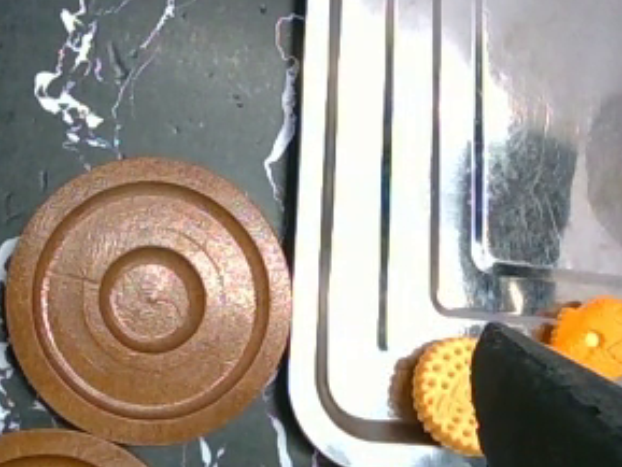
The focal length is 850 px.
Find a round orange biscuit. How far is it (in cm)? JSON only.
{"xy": [442, 381], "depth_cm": 33.5}
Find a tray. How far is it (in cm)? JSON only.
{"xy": [552, 59], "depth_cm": 39.3}
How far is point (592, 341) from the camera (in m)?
0.352
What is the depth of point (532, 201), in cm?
37.8
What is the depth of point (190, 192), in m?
0.332
